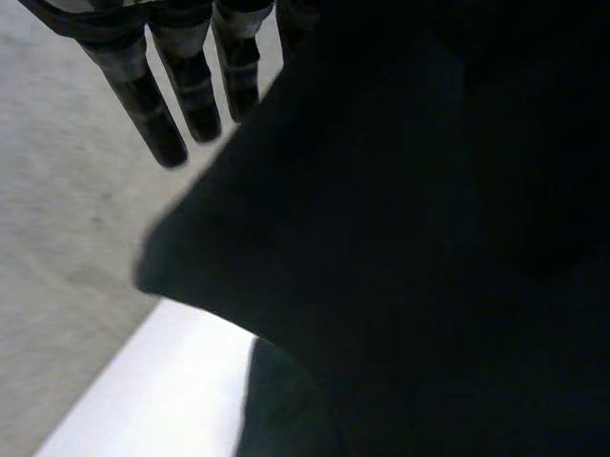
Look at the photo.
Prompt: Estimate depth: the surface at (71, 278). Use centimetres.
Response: 51.3 centimetres

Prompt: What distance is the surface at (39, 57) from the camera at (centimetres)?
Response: 53.3 centimetres

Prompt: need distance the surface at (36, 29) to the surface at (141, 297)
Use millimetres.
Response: 419 millimetres

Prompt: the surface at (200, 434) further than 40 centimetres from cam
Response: No

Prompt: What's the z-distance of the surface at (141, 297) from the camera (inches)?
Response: 22.6 inches

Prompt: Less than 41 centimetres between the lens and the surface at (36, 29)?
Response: No

